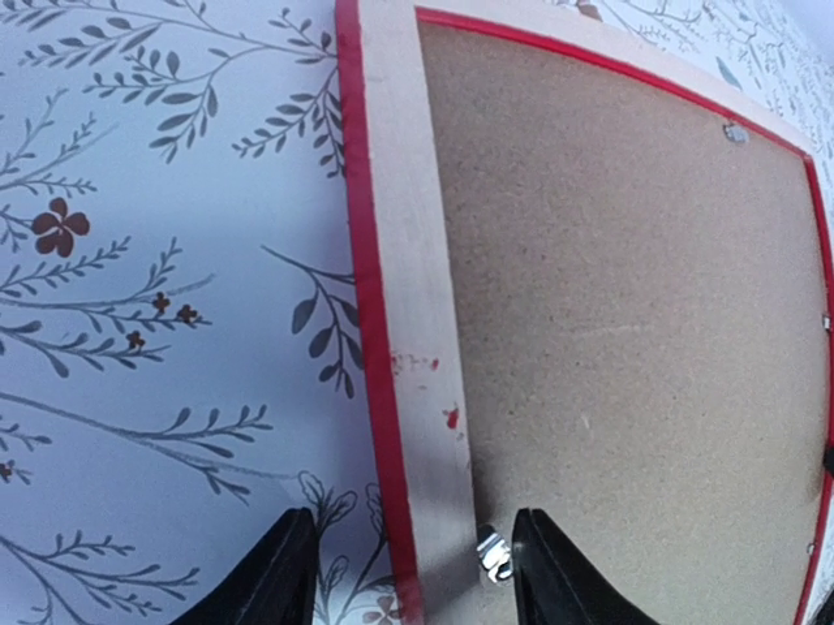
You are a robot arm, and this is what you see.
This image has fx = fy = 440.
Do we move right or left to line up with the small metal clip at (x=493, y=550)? right
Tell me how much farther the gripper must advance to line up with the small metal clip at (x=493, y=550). 0.5 cm
